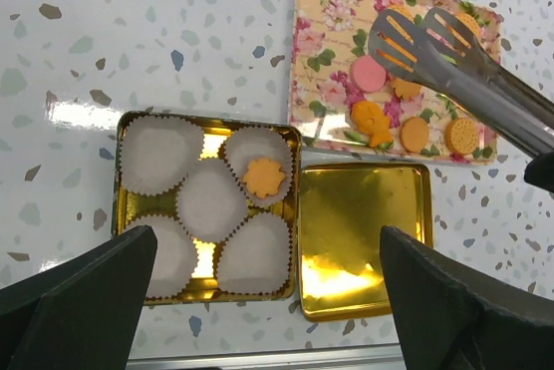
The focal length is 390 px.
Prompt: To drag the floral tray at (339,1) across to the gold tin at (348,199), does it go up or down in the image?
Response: down

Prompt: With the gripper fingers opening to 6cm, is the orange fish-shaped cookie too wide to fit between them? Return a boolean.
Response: false

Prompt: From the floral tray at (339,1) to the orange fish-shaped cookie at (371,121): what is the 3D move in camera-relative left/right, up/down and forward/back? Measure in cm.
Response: 3.6cm right; 14.3cm down; 0.8cm back

